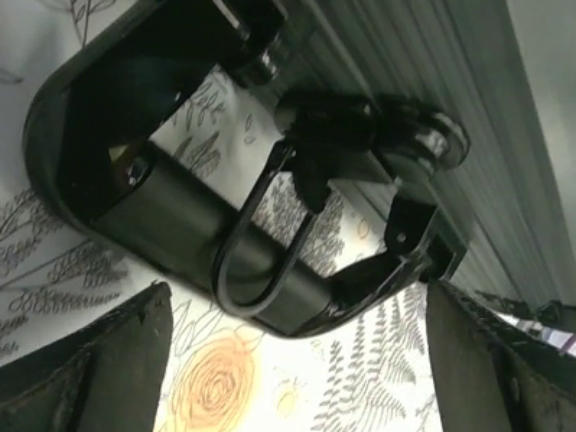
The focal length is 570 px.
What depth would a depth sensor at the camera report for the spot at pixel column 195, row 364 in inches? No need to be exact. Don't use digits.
seven inches
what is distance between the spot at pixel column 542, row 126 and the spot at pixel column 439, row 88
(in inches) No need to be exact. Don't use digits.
one inch
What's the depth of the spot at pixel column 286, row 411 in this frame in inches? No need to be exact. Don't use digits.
nine inches
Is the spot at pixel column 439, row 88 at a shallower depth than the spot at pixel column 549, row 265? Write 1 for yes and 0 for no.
1
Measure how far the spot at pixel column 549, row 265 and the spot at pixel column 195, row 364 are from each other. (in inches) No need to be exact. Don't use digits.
five inches
